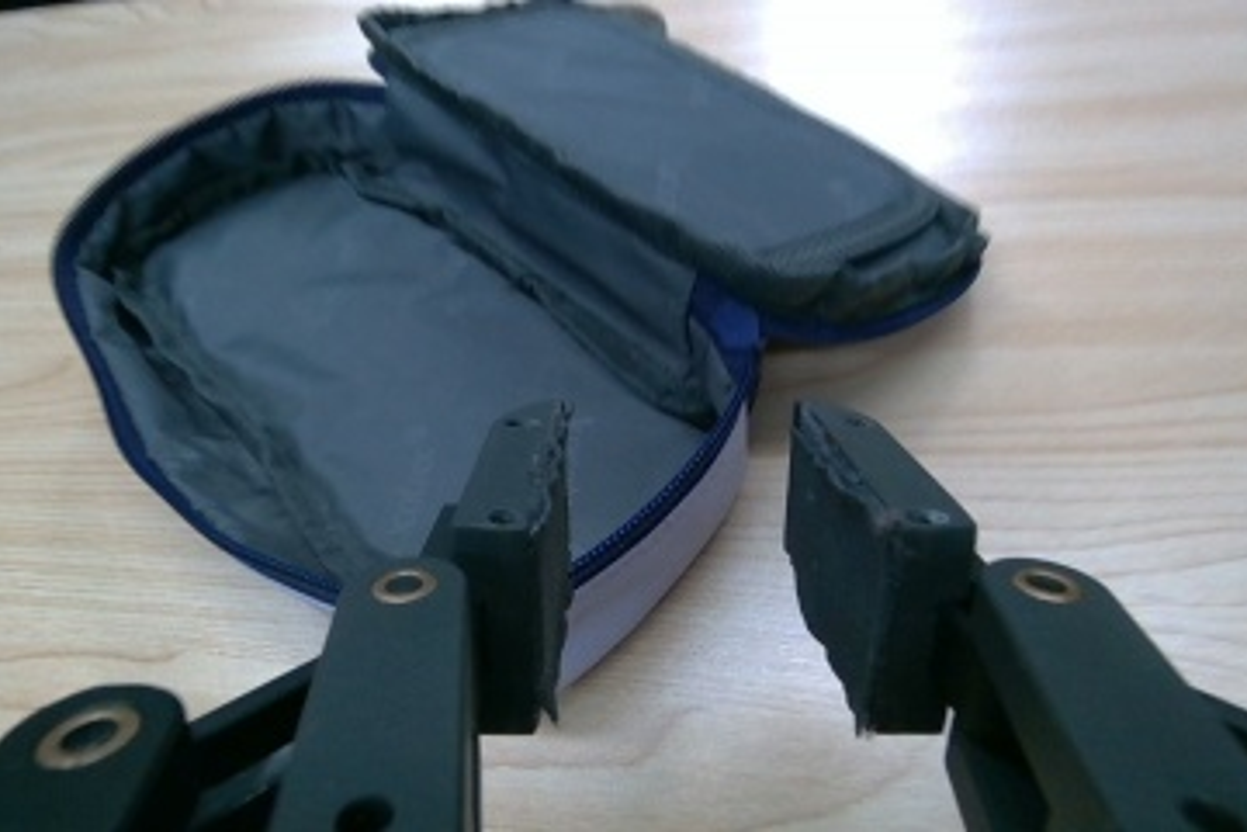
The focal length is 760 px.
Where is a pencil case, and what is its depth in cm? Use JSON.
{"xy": [479, 234], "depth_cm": 24.7}
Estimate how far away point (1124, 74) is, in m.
0.246
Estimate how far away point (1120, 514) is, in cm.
17.2
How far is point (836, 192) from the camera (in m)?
0.196
